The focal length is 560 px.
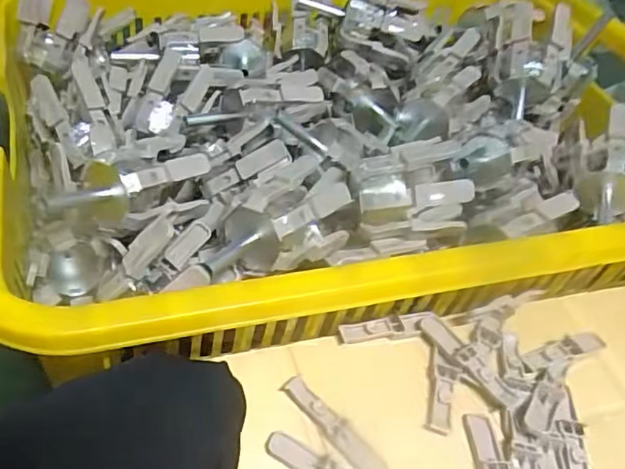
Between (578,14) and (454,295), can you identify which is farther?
(578,14)

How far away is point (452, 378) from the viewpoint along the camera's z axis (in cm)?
49.2

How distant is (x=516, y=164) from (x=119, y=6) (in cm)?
55.8

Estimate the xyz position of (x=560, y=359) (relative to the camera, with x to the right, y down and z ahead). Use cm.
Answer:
(21.3, 11.1, 53.2)

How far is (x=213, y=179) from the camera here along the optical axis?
22.59 inches

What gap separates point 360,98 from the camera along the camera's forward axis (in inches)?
28.66

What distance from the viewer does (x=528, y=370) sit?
52.2cm

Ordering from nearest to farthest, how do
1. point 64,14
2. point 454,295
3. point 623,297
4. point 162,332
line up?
point 162,332
point 454,295
point 623,297
point 64,14

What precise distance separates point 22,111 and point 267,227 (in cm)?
40.4

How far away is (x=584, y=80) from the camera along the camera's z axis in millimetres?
795

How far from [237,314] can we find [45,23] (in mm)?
511

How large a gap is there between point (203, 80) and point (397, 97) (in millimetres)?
242

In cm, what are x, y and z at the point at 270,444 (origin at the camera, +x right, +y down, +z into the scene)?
(-3.4, 16.1, 42.2)

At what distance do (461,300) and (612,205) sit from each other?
8.57 inches

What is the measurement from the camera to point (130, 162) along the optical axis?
1.575ft

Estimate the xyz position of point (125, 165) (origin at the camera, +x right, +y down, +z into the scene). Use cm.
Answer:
(-16.8, -6.2, 47.5)

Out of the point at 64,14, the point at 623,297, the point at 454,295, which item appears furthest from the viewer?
the point at 64,14

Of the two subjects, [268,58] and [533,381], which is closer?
[533,381]

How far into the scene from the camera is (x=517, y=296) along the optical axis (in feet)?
1.838

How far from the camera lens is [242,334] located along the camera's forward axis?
478 millimetres

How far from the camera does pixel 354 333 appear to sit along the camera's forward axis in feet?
1.673

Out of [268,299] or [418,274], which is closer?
[268,299]

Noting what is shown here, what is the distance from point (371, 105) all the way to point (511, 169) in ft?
0.629
